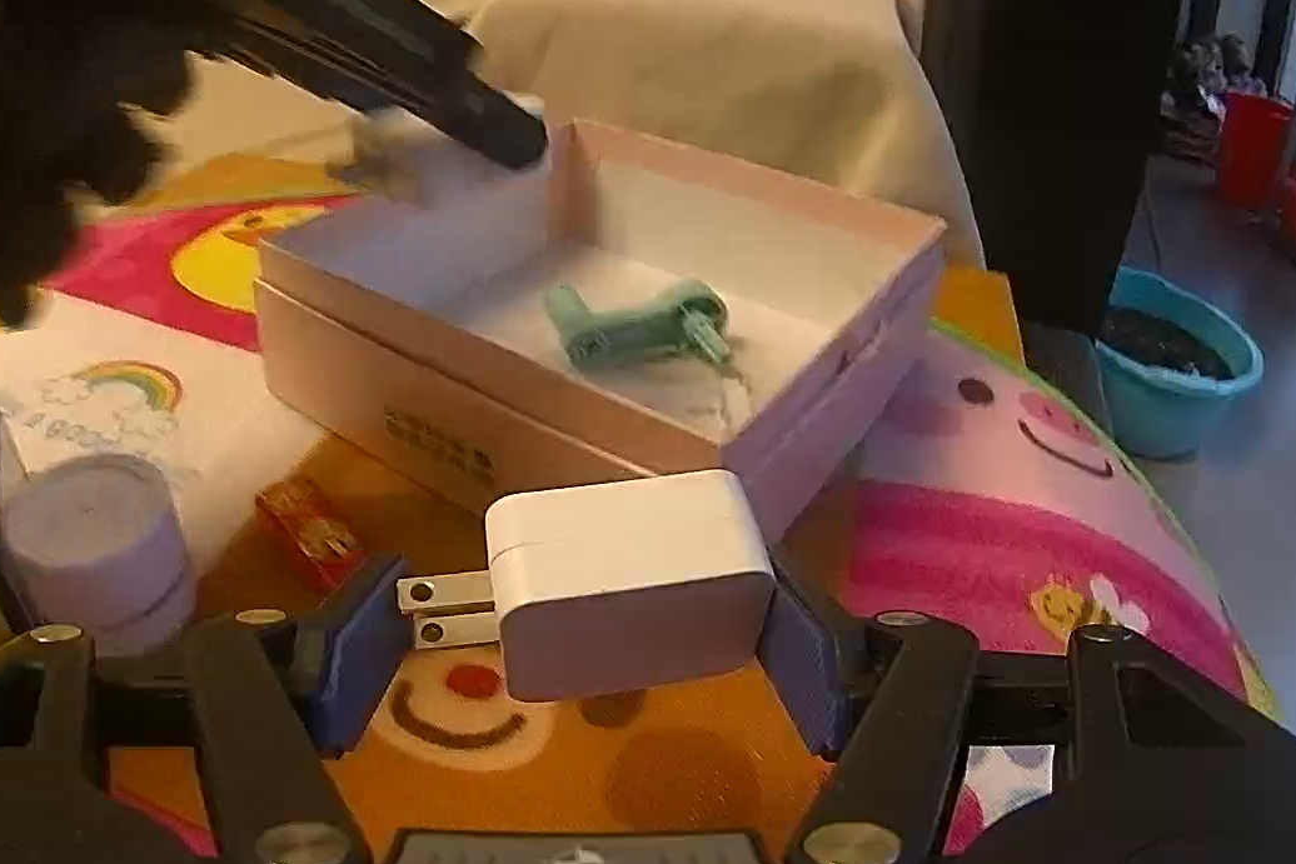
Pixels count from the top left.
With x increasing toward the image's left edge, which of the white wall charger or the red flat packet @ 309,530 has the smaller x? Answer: the white wall charger
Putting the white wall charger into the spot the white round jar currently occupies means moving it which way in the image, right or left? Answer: left
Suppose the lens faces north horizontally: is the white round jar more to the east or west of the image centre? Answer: west
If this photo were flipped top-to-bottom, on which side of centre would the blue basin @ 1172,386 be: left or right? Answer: right
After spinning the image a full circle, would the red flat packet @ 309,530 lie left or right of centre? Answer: left
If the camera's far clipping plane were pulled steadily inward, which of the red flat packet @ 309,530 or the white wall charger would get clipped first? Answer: the red flat packet
